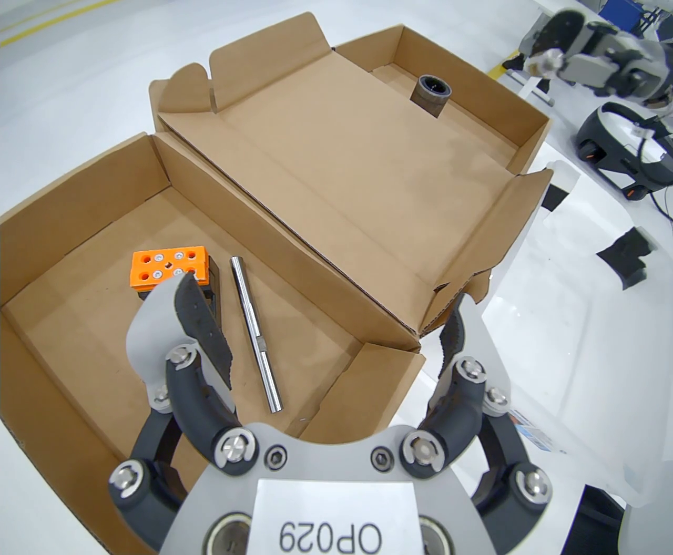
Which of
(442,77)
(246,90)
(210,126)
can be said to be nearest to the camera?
(210,126)

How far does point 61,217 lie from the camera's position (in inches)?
8.12

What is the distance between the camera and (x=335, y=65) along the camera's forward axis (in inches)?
13.02

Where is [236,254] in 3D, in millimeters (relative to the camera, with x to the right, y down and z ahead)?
(-94, -29, 267)

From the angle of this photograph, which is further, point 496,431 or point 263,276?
point 263,276

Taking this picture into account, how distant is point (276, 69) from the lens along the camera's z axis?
11.59 inches

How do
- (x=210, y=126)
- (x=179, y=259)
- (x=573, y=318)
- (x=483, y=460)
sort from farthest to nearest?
(x=573, y=318) > (x=210, y=126) > (x=483, y=460) > (x=179, y=259)

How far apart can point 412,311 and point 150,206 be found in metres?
0.29

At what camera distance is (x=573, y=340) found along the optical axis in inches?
11.91

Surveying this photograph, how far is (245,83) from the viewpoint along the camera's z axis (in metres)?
0.28

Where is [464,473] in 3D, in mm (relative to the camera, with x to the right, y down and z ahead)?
(129, 176, 221)

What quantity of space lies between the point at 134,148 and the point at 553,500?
535mm

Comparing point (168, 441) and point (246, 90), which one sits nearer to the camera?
point (168, 441)

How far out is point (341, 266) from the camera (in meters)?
0.20

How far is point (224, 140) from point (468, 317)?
10.58 inches

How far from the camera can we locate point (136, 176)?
243 mm

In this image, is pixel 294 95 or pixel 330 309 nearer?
pixel 330 309

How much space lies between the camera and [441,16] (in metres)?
2.33

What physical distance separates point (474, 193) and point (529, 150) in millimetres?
181

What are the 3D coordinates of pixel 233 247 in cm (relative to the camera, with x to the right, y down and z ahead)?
(-9.7, -3.8, 27.0)

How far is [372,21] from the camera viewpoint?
198.1cm

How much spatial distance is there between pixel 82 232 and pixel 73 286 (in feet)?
0.17

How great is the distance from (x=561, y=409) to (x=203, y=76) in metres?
0.53
